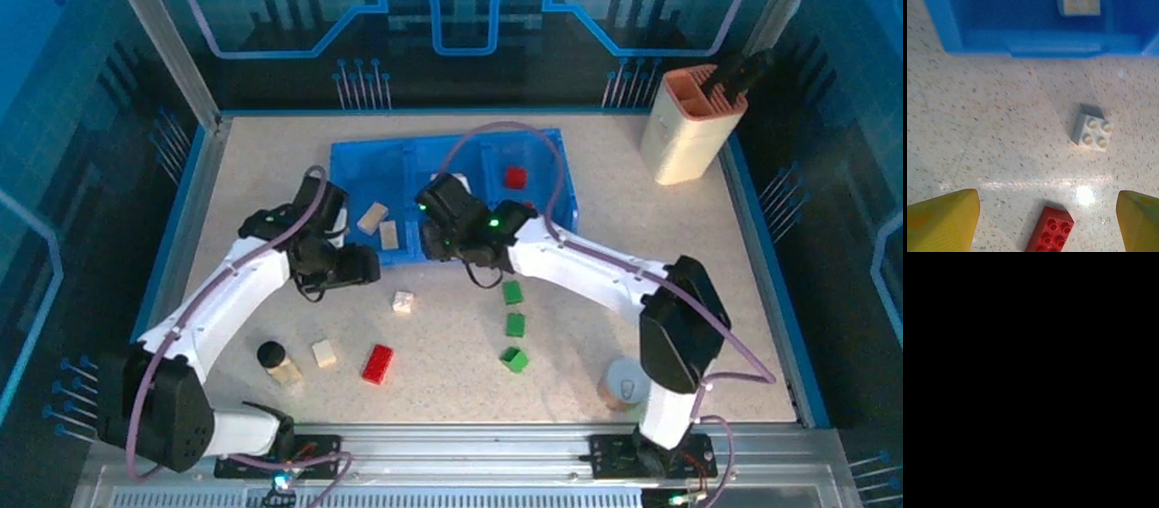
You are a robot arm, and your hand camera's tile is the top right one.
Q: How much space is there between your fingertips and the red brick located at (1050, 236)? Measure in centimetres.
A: 14.3 cm
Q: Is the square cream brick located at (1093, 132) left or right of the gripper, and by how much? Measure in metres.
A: 0.044 m right
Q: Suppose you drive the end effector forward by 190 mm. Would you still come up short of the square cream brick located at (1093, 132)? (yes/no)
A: no
